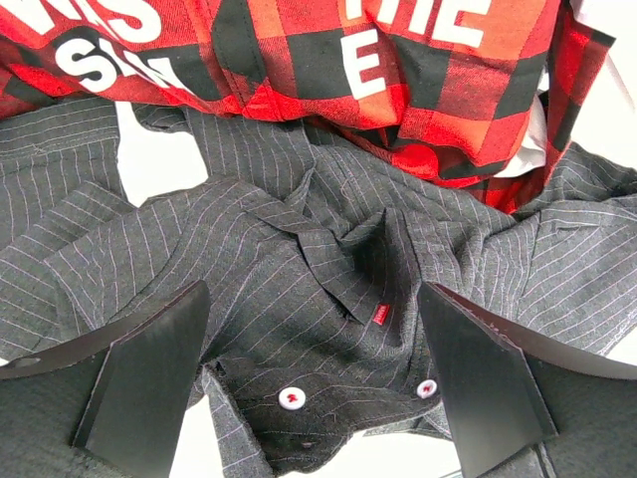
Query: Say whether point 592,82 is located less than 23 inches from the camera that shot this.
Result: yes
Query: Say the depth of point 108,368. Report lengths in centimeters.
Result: 7.8
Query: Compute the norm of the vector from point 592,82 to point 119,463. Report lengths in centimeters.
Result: 30.7
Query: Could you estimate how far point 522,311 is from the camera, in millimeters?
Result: 338
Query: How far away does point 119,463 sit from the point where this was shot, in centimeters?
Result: 8.3
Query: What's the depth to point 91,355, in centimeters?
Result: 7.8
